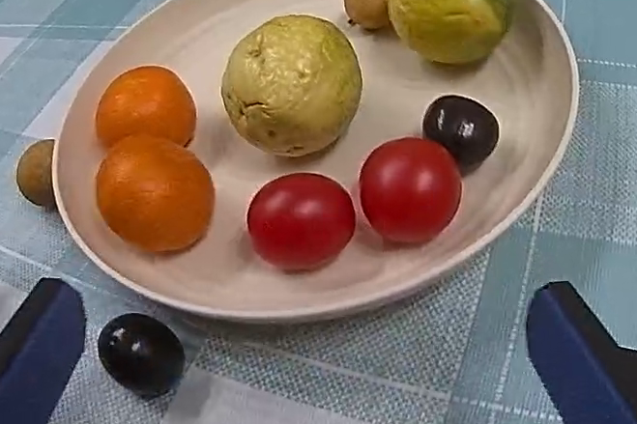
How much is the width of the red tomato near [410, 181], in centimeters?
3.2 cm

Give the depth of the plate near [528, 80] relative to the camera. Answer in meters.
0.228 m

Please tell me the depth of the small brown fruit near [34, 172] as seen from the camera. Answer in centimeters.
23.2 cm

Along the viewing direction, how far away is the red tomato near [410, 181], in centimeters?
17.9 cm

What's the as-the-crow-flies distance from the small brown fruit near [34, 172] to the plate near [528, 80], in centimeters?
20.9 cm

